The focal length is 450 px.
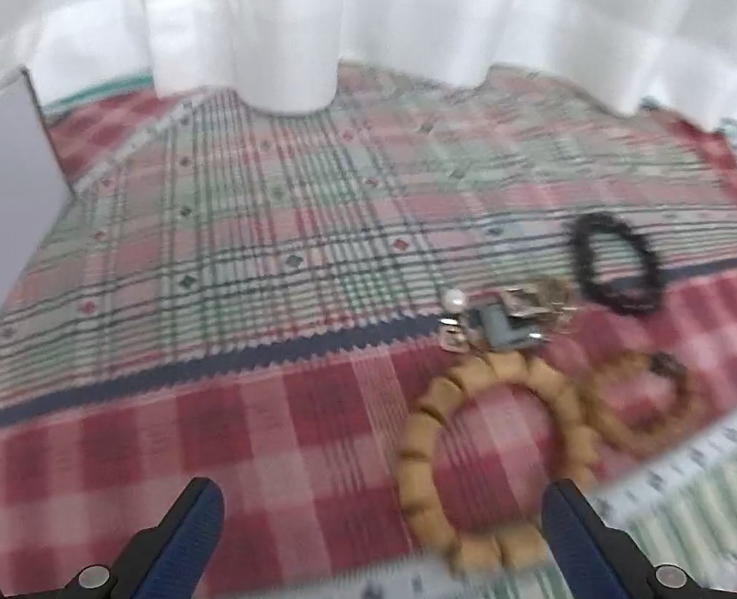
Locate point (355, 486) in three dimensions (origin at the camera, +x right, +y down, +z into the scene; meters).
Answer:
(-0.005, 0.067, 0.152)

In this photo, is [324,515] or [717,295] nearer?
[324,515]

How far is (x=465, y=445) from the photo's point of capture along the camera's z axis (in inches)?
6.50

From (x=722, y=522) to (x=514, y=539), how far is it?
0.121m

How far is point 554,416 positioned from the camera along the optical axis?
0.172 meters

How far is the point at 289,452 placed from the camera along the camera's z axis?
158 mm

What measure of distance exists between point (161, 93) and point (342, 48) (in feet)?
0.496

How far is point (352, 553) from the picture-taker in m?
0.138

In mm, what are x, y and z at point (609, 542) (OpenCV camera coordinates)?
(49, 48, 71)

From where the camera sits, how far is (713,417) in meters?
0.177

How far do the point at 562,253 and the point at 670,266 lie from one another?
0.085 metres

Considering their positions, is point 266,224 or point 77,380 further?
point 266,224

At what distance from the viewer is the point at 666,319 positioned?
0.699ft

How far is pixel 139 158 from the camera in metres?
0.260

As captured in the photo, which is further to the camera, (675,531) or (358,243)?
(358,243)

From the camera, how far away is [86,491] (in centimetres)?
14.0

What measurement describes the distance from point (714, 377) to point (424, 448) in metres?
0.177

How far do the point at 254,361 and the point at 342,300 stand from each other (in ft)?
0.158

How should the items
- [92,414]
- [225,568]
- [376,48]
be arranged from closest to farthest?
1. [225,568]
2. [92,414]
3. [376,48]

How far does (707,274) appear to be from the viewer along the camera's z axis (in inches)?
9.54

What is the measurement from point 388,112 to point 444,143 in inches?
1.96

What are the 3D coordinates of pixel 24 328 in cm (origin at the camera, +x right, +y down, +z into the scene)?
(-17.7, 0.8, 18.0)

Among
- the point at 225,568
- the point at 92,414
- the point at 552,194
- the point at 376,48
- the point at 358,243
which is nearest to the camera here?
the point at 225,568
